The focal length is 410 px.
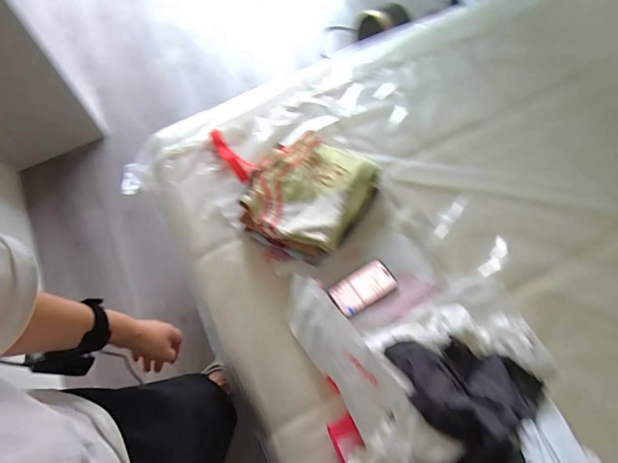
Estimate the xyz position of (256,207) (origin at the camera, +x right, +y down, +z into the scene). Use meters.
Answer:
(-0.121, -0.056, 0.939)

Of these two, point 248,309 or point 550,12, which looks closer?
point 248,309

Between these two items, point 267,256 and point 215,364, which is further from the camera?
point 215,364

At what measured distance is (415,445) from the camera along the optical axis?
0.703 metres

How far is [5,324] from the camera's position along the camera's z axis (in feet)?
1.021

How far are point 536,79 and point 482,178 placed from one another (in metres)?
0.456

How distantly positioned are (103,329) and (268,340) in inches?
17.29

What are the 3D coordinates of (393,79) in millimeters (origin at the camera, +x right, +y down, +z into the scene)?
(261, -466, 1247)

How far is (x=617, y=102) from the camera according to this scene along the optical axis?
1.161 meters

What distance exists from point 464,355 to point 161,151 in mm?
928

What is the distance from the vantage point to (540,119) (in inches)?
46.42

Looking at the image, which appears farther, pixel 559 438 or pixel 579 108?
pixel 579 108

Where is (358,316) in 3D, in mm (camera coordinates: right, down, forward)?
(110, 191, 907)

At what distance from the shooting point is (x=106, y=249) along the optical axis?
150.5 cm

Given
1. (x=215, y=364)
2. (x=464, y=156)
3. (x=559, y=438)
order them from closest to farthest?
(x=559, y=438)
(x=464, y=156)
(x=215, y=364)

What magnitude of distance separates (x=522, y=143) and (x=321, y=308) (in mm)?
770

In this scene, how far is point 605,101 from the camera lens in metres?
1.177

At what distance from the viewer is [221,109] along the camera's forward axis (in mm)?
1258

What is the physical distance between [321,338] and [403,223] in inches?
14.77

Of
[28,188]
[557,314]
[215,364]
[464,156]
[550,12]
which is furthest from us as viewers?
[28,188]

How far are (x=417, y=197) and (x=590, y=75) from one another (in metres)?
0.708

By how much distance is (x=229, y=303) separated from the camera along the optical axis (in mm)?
921

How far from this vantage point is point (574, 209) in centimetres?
104.0
